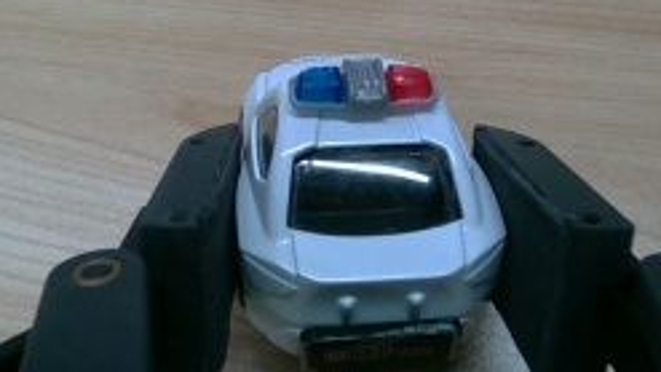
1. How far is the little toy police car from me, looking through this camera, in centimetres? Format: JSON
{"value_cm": 8.0}
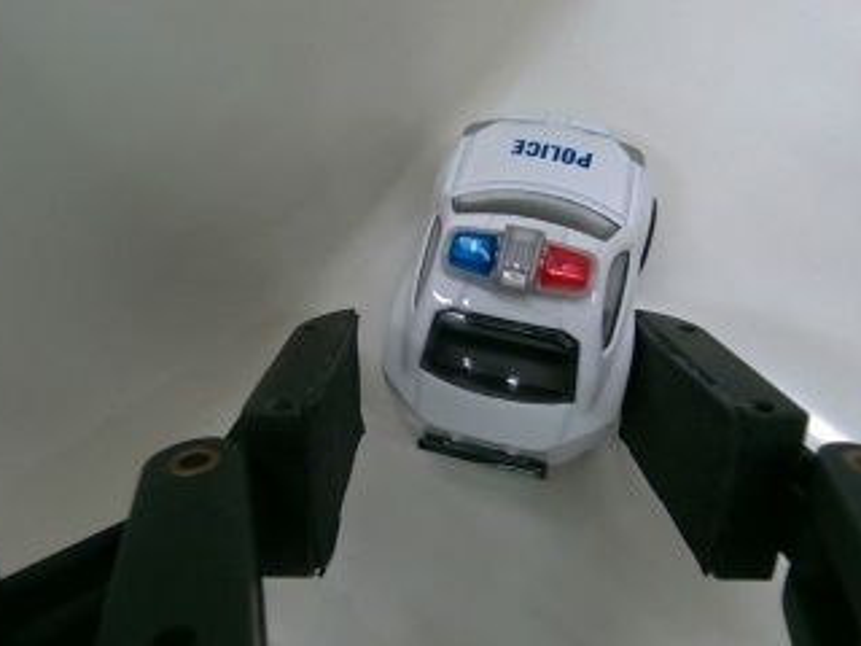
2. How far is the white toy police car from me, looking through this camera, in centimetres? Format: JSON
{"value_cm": 8.6}
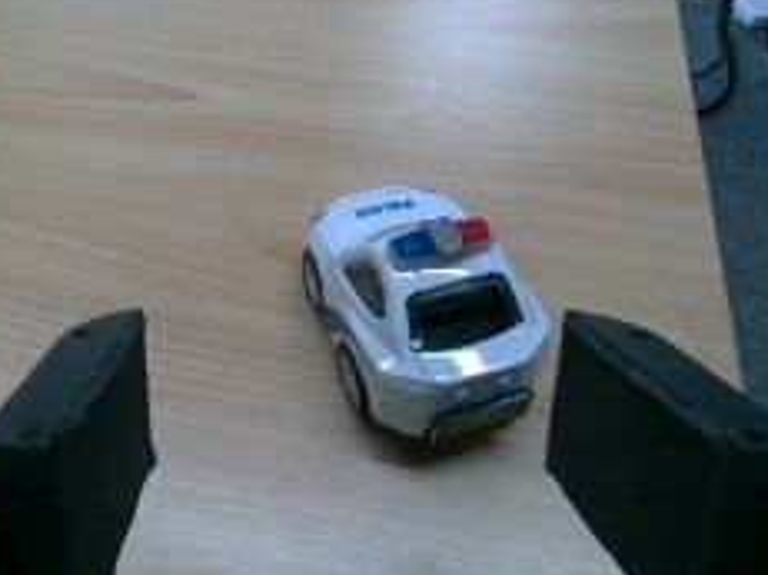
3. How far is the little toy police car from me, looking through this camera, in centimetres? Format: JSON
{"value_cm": 14.5}
